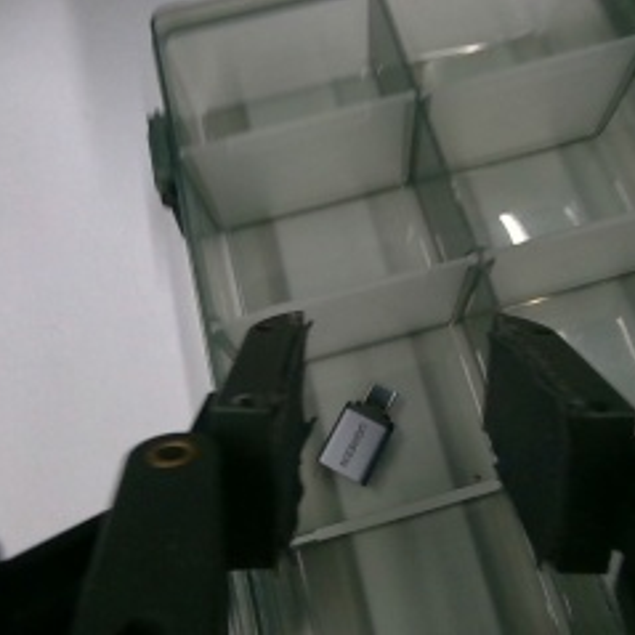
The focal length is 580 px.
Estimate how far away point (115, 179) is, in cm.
19.5
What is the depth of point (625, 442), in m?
0.07
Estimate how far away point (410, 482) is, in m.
0.15
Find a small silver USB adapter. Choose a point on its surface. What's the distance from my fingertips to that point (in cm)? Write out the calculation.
Where the fingertips would meet: pixel (385, 349), depth: about 11.2 cm
Small silver USB adapter: pixel (357, 439), depth: about 15.2 cm
Forward = object depth - fingertip depth = 15.2 - 11.2 = 4.0 cm
Right of the fingertips: about -0.4 cm
Down from the fingertips: about 2.6 cm
Straight-line distance = sqrt(forward^2 + right^2 + down^2) = sqrt(4.0^2 + (-0.4)^2 + 2.6^2) = 4.8 cm
